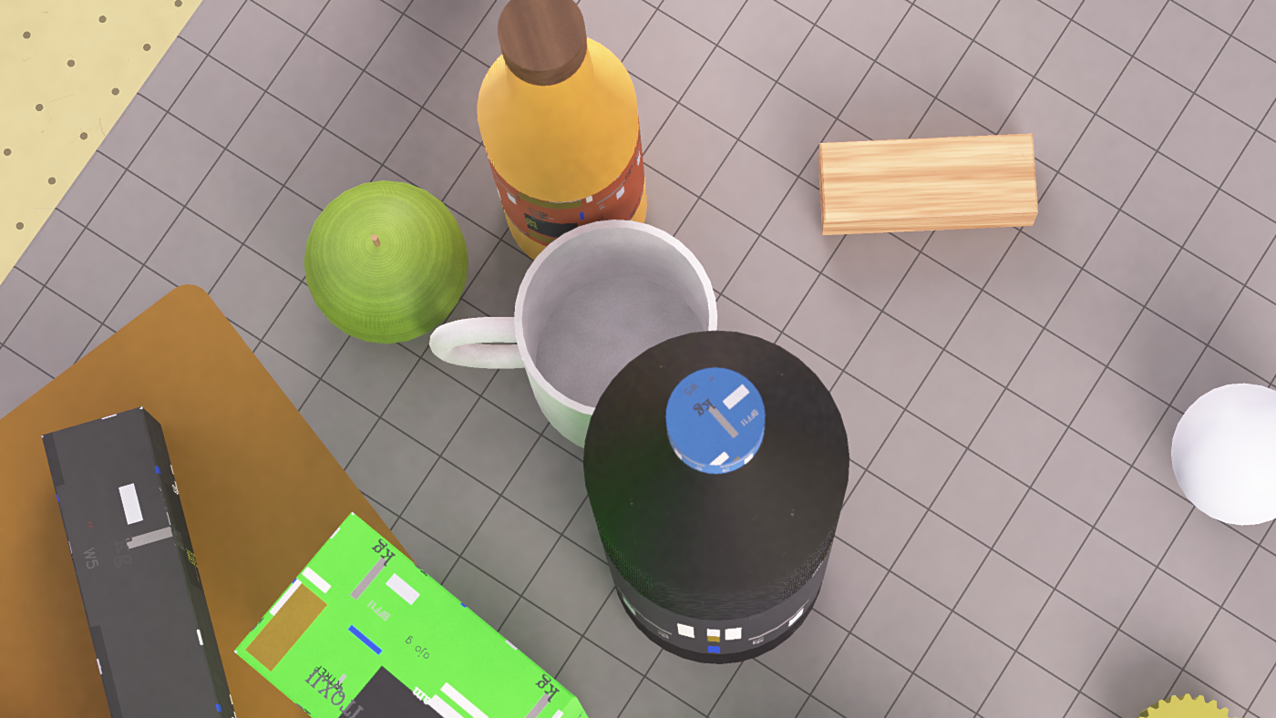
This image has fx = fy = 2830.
1. Give me the depth of the block at (927, 184). In centimeters, please. Answer in JSON.
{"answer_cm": 116.5}
2. Give me the depth of the bottle at (560, 126). In centimeters, please. Answer in JSON.
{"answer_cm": 102.0}
3. Give me the depth of the mug at (588, 316). In centimeters, please. Answer in JSON.
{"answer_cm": 117.8}
